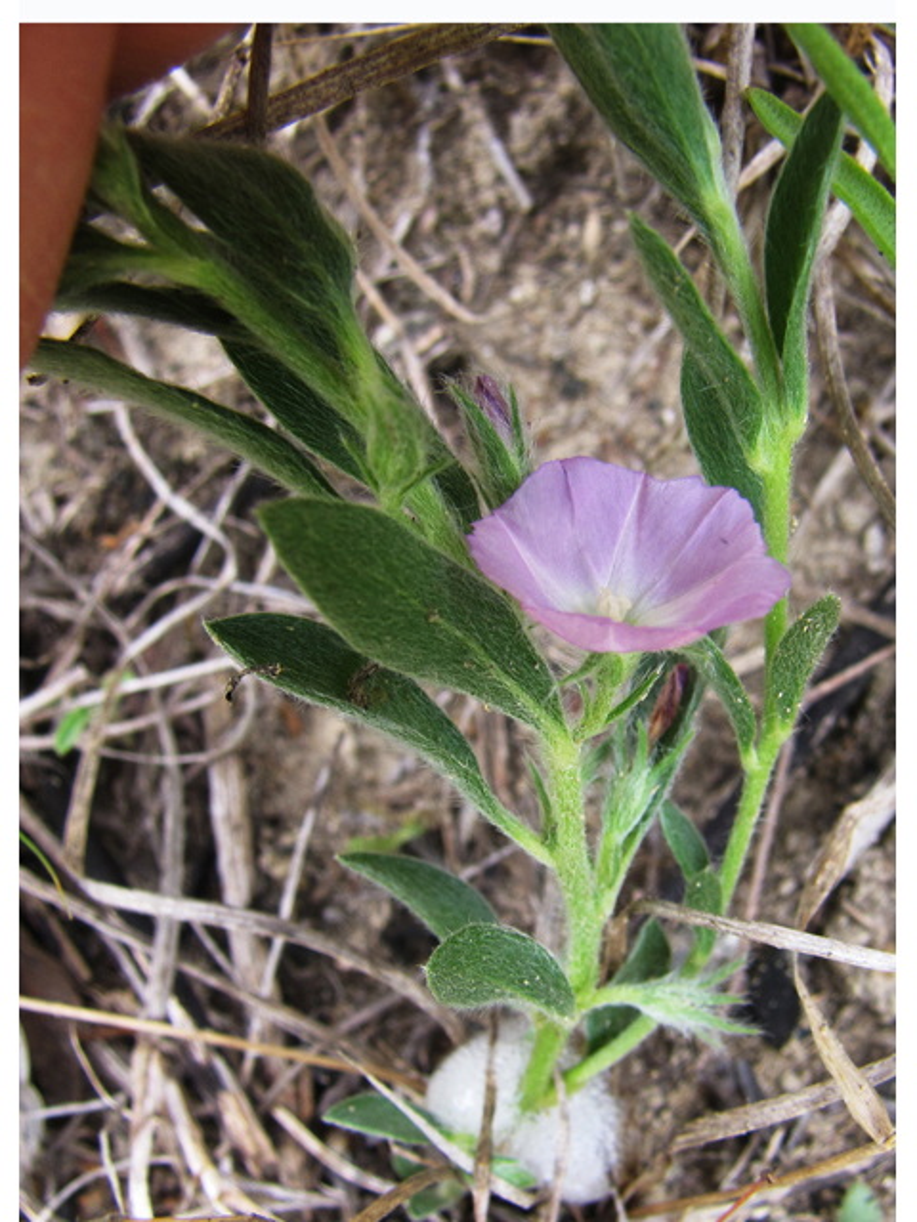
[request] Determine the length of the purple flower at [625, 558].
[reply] 1.8 cm.
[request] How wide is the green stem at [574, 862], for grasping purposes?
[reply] 0.2 cm.
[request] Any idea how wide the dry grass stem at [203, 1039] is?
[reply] 0.1 cm.
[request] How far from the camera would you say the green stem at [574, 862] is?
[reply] 8.9 cm.
